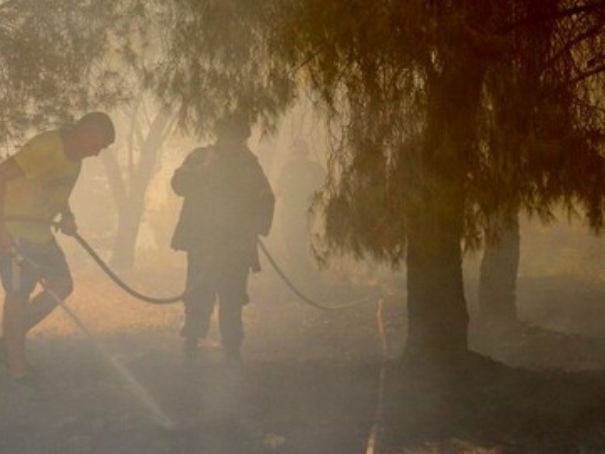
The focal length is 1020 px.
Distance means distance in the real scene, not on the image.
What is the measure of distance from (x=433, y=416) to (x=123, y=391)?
2.77 metres

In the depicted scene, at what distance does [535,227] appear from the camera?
17965 millimetres

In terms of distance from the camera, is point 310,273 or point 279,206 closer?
point 310,273

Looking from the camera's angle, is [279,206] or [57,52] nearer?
[57,52]

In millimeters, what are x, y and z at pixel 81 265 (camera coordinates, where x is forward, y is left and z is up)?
(23327, 4983, -866)

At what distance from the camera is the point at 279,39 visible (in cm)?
763

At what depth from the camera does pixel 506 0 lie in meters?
7.23

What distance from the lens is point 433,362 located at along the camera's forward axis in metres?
8.47

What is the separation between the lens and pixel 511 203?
7530mm

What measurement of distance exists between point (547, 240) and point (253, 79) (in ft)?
37.5

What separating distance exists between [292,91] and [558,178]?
2207 millimetres

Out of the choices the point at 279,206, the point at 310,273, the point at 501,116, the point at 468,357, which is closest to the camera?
the point at 501,116

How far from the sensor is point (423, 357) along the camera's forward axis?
854 cm

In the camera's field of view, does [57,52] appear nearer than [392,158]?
No

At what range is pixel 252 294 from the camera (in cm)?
1855

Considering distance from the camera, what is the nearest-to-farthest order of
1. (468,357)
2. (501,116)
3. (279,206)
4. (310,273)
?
(501,116)
(468,357)
(310,273)
(279,206)

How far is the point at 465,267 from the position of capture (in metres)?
18.0

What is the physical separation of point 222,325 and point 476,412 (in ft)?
9.55

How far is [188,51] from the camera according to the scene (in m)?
8.14

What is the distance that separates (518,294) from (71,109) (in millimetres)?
8620

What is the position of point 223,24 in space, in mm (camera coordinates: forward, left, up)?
(7851, 604, 1556)

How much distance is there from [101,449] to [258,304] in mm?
10475

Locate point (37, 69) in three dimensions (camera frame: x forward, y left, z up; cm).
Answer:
(940, 241, 144)
